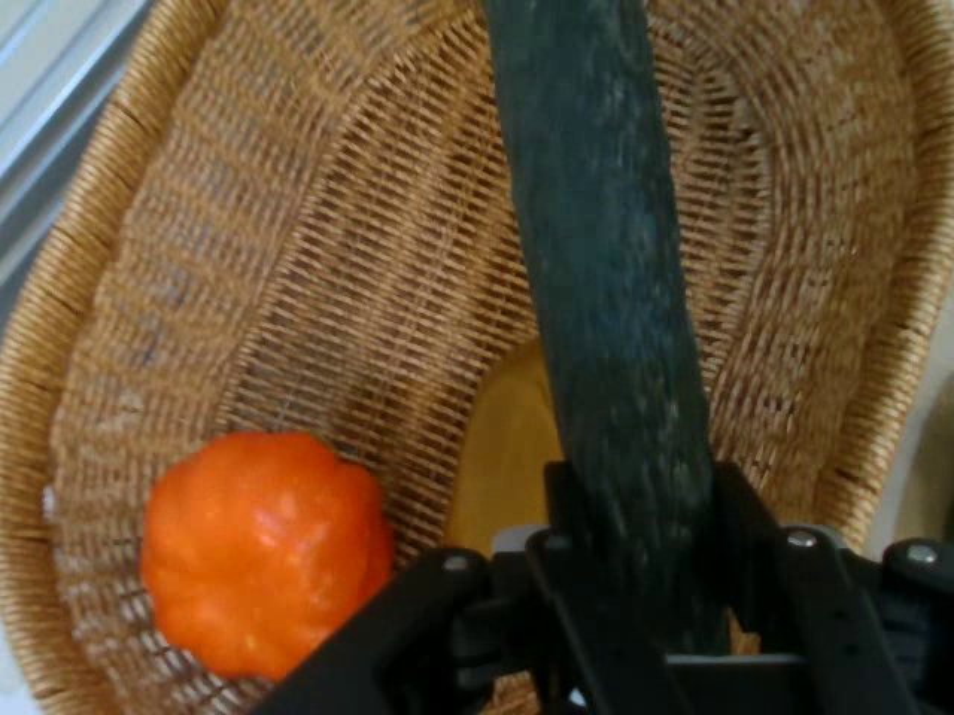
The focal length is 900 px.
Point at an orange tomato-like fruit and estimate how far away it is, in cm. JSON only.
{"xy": [261, 545], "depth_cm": 26.9}
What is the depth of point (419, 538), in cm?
32.6
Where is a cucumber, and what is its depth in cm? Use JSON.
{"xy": [604, 297], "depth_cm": 15.8}
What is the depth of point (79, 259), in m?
0.312
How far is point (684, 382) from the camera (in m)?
0.162
